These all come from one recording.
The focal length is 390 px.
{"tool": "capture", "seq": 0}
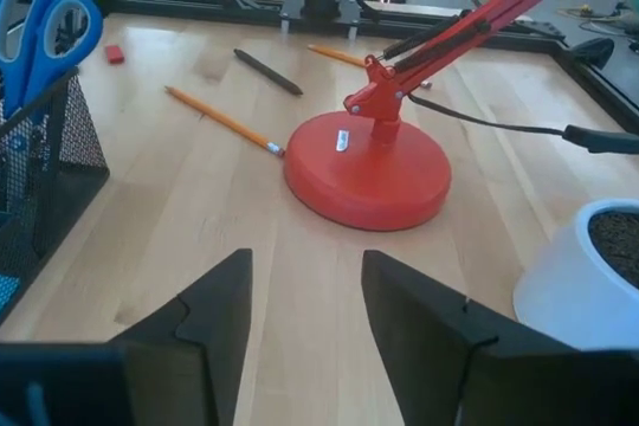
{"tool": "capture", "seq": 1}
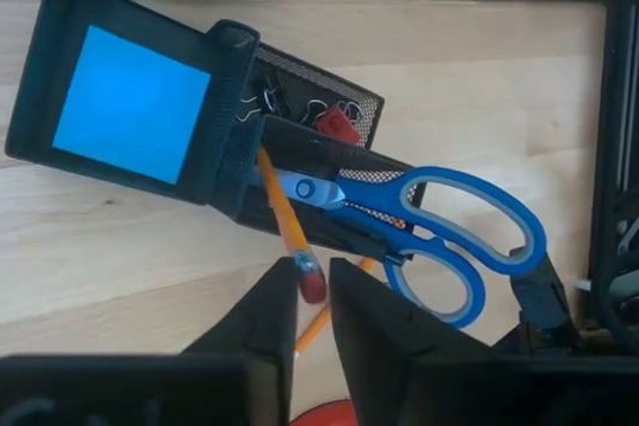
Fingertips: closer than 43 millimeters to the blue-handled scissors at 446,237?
no
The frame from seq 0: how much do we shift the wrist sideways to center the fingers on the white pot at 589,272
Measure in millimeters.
right: 160 millimeters
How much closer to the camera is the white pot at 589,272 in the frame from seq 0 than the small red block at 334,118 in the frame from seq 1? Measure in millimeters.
77 millimeters
